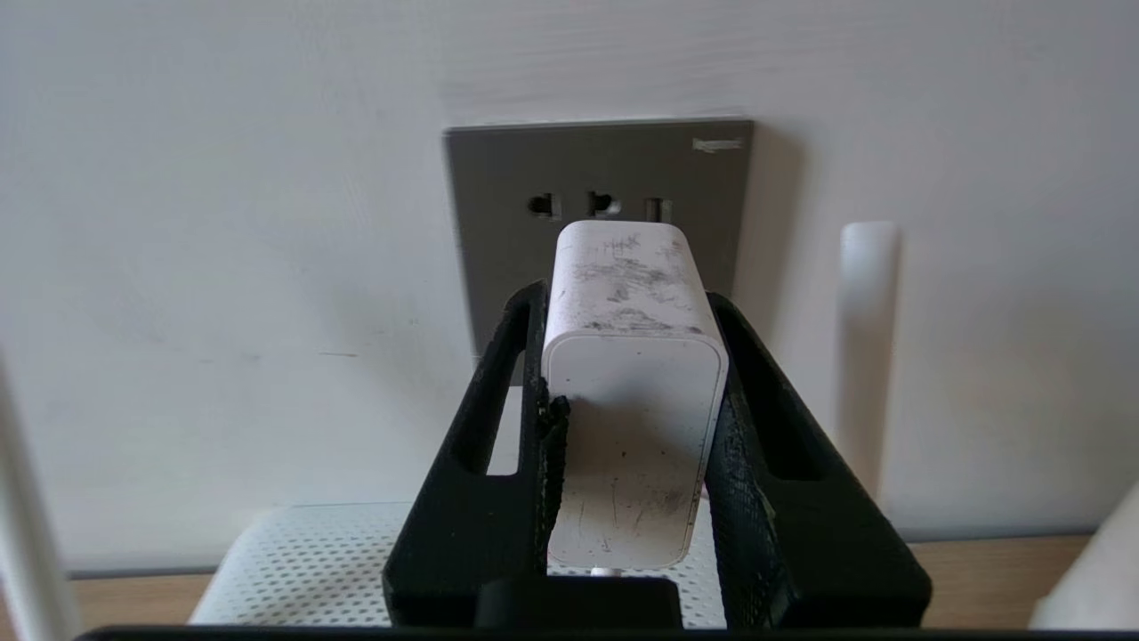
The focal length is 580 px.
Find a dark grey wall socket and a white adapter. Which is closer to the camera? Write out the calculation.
Dark grey wall socket: at (544, 176), depth ≈ 16.6 cm
White adapter: at (634, 354), depth ≈ 9.0 cm
Depths: 9.0 < 16.6
Closer: white adapter
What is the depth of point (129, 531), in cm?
24.4
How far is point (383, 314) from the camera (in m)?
0.195
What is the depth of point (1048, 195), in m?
0.186
